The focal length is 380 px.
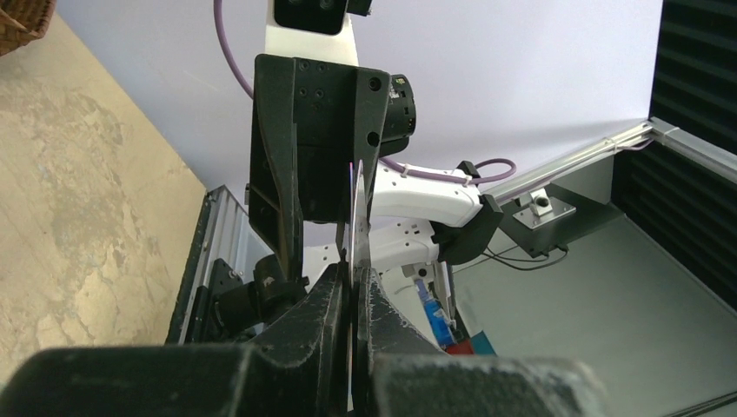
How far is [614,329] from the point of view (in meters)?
2.69

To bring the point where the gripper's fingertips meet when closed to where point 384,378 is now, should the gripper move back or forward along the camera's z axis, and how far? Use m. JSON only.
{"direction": "back", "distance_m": 0.117}

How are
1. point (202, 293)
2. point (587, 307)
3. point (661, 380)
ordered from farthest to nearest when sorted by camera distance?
point (587, 307) > point (661, 380) > point (202, 293)

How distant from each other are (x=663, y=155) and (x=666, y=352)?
132.8cm

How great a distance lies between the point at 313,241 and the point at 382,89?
702mm

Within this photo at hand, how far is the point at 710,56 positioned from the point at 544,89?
1.85 metres

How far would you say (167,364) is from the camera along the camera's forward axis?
31 millimetres

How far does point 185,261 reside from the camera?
544 mm

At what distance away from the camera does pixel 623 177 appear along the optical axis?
299.8 centimetres

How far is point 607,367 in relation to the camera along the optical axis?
2.55 m

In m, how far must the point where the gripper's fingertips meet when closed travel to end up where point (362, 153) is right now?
0.08

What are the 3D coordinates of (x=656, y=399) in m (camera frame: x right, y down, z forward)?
(1.787, 1.192, 2.340)

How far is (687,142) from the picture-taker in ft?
2.56

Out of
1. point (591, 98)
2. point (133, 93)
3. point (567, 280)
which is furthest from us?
point (567, 280)

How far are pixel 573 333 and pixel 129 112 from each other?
10.051 feet

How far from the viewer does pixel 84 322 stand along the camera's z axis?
351mm

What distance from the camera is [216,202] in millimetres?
712

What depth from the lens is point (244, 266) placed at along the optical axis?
0.70 m

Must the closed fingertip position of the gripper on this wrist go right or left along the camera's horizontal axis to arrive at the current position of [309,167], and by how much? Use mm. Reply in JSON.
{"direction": "left", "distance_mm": 32}

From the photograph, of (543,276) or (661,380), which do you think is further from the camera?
(543,276)

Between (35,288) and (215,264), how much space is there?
11.17 inches

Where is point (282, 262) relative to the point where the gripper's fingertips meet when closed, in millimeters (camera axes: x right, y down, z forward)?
(-38, 2, 38)

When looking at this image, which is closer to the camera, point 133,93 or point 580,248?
point 133,93

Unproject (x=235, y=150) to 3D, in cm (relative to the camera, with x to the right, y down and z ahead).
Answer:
(-26.9, -11.6, 72.6)

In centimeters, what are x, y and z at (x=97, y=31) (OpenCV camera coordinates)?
(-42.2, -27.3, 56.7)

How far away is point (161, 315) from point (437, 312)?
9.161ft

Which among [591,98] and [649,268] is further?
[649,268]
